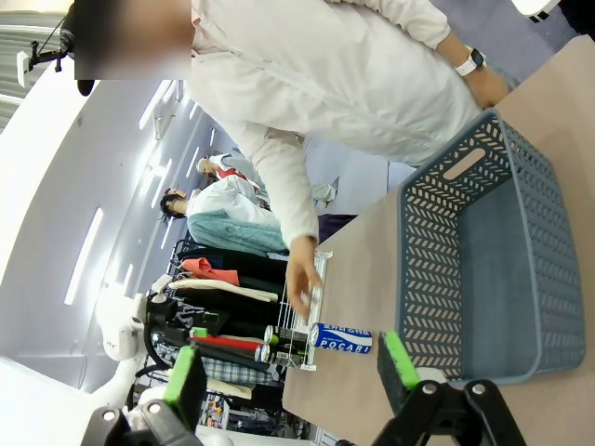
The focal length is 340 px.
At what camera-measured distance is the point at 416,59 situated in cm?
51.5

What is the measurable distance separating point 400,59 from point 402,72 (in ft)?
0.073

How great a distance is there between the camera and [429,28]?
0.475m

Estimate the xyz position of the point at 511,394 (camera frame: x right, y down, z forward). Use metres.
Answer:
(0.312, 0.229, 0.372)

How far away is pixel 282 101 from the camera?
1.933 ft

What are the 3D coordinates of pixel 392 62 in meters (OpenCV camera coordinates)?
(0.172, -0.293, 0.514)

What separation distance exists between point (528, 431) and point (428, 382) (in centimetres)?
39.8

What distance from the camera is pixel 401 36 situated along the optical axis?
499 mm

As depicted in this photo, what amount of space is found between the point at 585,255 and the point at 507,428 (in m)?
0.356

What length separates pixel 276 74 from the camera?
546mm

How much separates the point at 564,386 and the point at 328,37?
0.609 metres

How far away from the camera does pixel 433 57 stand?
52.2cm

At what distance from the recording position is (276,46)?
49.9 cm

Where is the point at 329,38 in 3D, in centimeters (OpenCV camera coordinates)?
(6.0, -31.7, 48.8)

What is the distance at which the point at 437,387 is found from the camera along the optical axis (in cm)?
9.1

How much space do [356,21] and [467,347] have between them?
1.775 feet

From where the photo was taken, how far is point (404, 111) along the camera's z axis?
0.580 metres
